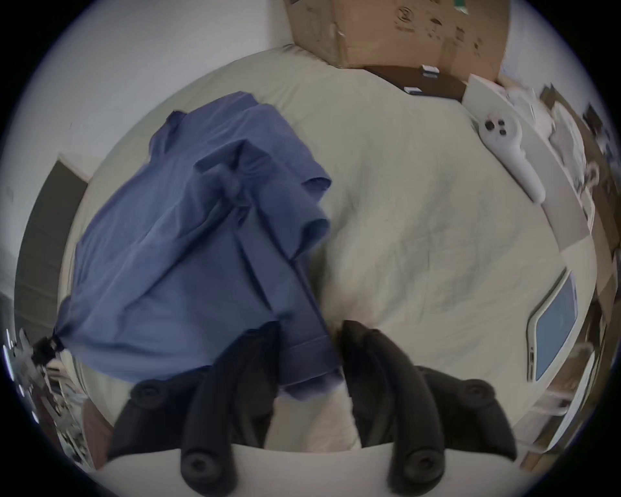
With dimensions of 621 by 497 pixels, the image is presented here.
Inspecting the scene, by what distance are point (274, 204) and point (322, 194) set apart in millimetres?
35

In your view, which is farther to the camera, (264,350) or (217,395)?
(264,350)

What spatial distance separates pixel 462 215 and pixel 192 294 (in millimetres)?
215

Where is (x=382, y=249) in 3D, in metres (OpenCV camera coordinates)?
(0.046, 0.000, 0.111)

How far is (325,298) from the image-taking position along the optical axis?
0.348 ft

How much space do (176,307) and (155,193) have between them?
14.5cm

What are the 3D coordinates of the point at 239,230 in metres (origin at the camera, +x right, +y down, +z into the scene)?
(-0.052, -0.013, 0.128)

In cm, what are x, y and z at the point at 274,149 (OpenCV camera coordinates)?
(-3.1, -8.5, 14.1)

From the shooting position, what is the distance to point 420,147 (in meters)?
0.136

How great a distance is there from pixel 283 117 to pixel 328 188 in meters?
0.117

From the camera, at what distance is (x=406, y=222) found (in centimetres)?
11.4

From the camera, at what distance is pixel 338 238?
0.117 m

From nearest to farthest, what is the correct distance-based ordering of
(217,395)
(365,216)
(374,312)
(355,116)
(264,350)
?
(217,395) → (264,350) → (374,312) → (365,216) → (355,116)

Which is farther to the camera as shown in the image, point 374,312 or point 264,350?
point 374,312

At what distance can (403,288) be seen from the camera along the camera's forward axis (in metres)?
0.101

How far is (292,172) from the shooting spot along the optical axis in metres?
0.129

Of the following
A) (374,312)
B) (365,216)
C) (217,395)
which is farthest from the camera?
(365,216)

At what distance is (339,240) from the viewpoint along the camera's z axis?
0.116 metres

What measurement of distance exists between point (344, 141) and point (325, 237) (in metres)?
0.097

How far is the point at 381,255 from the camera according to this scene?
0.359 ft

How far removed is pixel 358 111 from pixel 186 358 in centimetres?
28.2

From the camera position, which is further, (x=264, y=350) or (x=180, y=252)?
(x=180, y=252)

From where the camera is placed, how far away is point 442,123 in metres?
0.148
